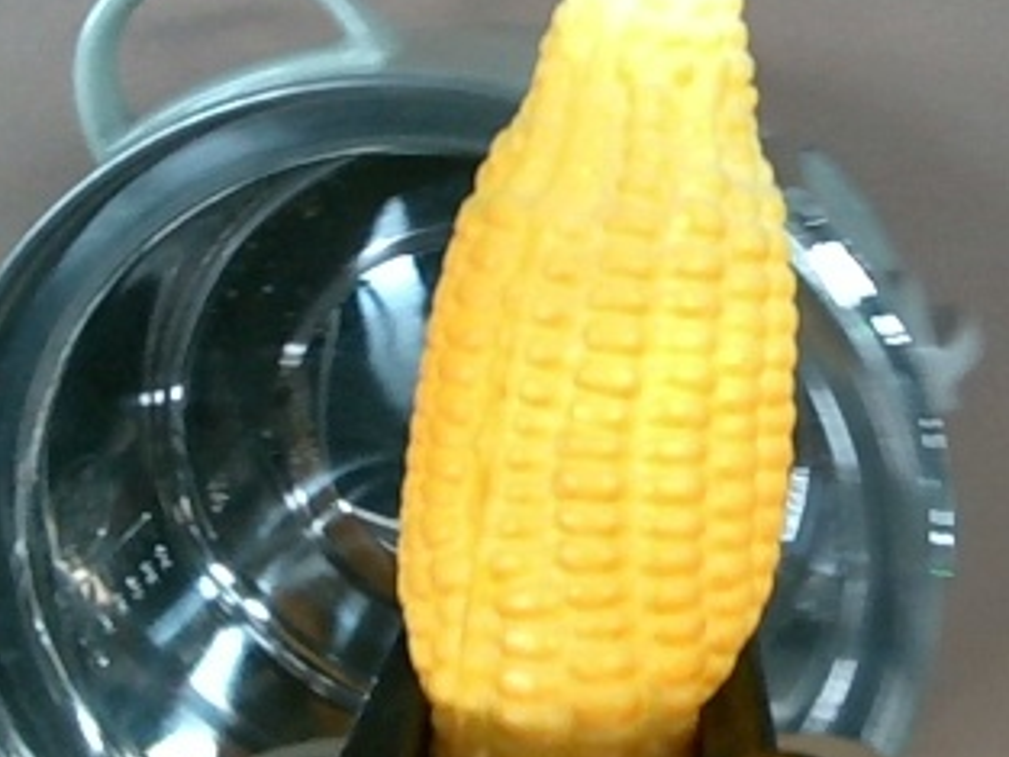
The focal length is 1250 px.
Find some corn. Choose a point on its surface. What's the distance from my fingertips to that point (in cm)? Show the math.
Where the fingertips would meet: at (580, 674), depth ≈ 16.4 cm
Corn: at (601, 423), depth ≈ 12.7 cm
Forward = object depth − fingertip depth = 12.7 − 16.4 = -3.7 cm
Right of the fingertips ≈ 0.5 cm
Down from the fingertips ≈ -3.9 cm
Straight-line distance = √(forward² + right² + down²) = √((-3.7)² + 0.5² + (-3.9)²) = 5.4 cm
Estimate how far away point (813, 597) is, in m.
0.304
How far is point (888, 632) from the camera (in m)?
0.292
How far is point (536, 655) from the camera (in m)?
0.128
